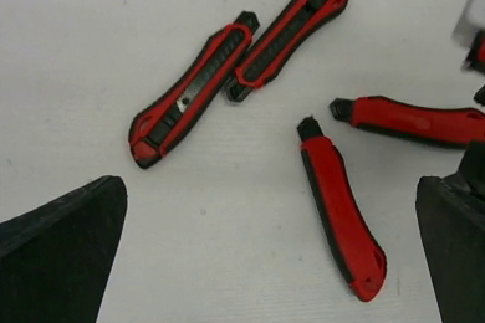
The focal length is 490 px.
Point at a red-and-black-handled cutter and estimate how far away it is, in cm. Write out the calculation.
Position in the image: (157, 129)
Endpoints: (132, 156), (258, 21)
Span in the image = sqrt((258 - 132)^2 + (156 - 21)^2) = 185 px
True span ≈ 15.4 cm
Depth = focal length * true span / span in the image = 490 * 15.4 / 185 = 40.8 cm
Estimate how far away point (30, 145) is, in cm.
37.4
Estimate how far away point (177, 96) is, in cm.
38.7
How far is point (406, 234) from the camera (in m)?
0.43
